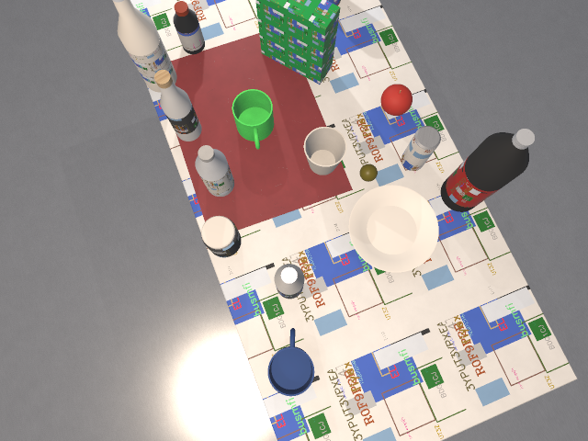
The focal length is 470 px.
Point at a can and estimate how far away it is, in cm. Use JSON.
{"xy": [421, 148], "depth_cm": 95.8}
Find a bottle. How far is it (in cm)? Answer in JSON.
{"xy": [177, 107], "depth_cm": 95.2}
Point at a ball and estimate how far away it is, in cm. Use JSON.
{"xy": [368, 173], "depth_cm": 104.0}
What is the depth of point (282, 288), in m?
0.88
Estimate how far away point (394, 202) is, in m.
1.06
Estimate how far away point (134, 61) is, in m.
1.01
